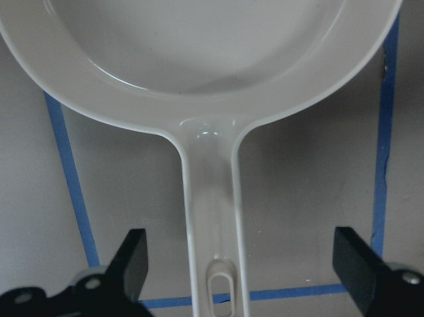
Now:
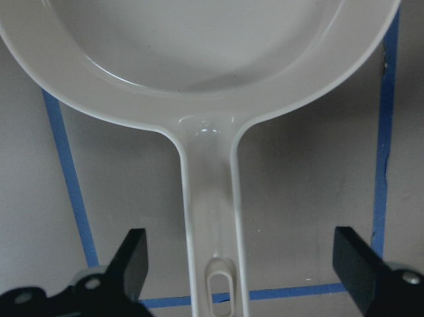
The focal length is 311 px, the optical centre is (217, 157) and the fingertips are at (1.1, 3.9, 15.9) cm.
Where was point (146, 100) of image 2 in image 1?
[148, 103]
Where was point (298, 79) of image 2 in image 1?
[299, 83]
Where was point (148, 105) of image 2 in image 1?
[150, 108]
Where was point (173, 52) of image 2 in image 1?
[175, 55]
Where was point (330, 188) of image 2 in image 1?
[330, 191]
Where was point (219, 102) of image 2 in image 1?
[221, 105]
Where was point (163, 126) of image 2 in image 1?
[165, 129]
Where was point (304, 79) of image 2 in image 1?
[306, 83]
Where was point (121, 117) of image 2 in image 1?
[122, 119]
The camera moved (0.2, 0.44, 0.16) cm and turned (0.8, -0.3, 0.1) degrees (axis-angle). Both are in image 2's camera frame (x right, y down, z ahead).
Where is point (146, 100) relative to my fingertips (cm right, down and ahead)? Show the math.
Match in image 1: (148, 103)
Lens distortion: small
Without the rotation = (148, 103) rotated by (-0.8, 0.3, -0.1) degrees = (150, 108)
Parallax in y = 108 - 100 = 8 px, too small to triangulate
Depth ≈ 20.5 cm
Right of the camera = (x - centre x) × depth / focal length = (146 - 217) × 20.5 / 311 = -4.7 cm
Down from the camera = (y - centre y) × depth / focal length = (100 - 157) × 20.5 / 311 = -3.8 cm
Offset = (right, down, depth) - fingertips = (-4.7, -3.8, 20.5) - (1.1, 3.9, 15.9) = (-5.8, -7.7, 4.6) cm
Between the fingers? no
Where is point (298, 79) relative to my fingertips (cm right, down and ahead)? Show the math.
Match in image 1: (299, 83)
Lens distortion: small
Without the rotation = (299, 83) rotated by (-0.8, 0.3, -0.1) degrees = (300, 87)
Parallax in y = 87 - 79 = 8 px, too small to triangulate
Depth ≈ 19.9 cm
Right of the camera = (x - centre x) × depth / focal length = (298 - 217) × 19.9 / 311 = 5.2 cm
Down from the camera = (y - centre y) × depth / focal length = (79 - 157) × 19.9 / 311 = -5.0 cm
Offset = (right, down, depth) - fingertips = (5.2, -5.0, 19.9) - (1.1, 3.9, 15.9) = (4.1, -8.9, 4.0) cm
Between the fingers? no
